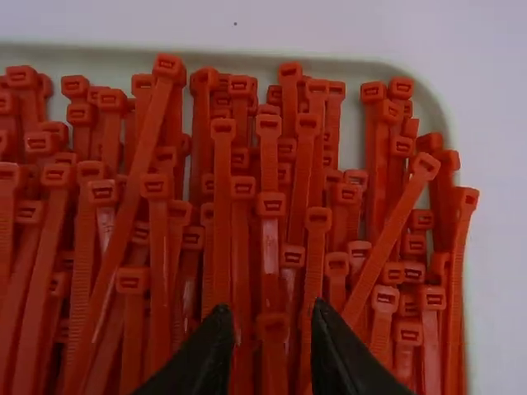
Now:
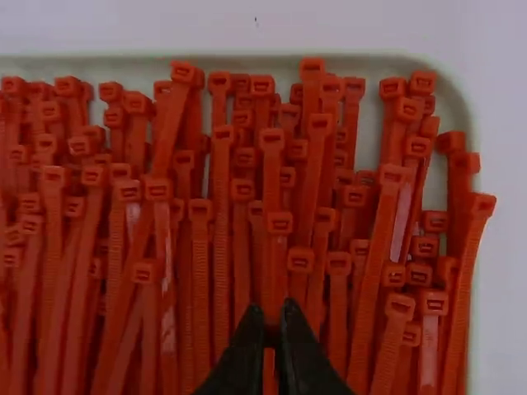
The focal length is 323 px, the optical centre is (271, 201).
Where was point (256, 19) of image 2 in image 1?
[235, 24]
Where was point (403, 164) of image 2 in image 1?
[389, 163]
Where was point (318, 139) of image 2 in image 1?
[307, 139]
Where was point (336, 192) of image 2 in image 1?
[327, 192]
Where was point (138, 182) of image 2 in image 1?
[113, 182]
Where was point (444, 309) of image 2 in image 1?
[443, 303]
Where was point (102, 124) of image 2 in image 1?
[65, 121]
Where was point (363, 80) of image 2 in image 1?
[343, 83]
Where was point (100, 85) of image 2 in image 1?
[63, 78]
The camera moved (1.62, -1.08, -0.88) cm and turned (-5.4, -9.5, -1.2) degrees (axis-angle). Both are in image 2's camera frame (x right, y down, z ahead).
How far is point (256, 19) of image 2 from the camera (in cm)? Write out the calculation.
Same point in image 1: (235, 24)
Lens distortion: small
With the camera's turn undone = (235, 24) rotated by (5.4, 9.5, 1.2) degrees = (292, -17)
Disparity in x = 292 - 256 = 36 px
Pixels from centre = 292 - 271 = 21 px
Depth = (focal length * move right - pixels from centre * move ahead) / disparity = (323 * 1.62 - 21 * (-0.88)) / 36 = (523.26 - (-18.48)) / 36 = 541.74 / 36 = 15.0 cm
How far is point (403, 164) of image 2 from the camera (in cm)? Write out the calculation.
Same point in image 1: (389, 163)
Lens distortion: small
With the camera's turn undone = (389, 163) rotated by (5.4, 9.5, 1.2) degrees = (458, 131)
Disparity in x = 458 - 403 = 55 px
Pixels from centre = 458 - 271 = 187 px
Depth = (focal length * move right - pixels from centre * move ahead) / disparity = (323 * 1.62 - 187 * (-0.88)) / 55 = (523.26 - (-164.56)) / 55 = 687.82 / 55 = 12.5 cm
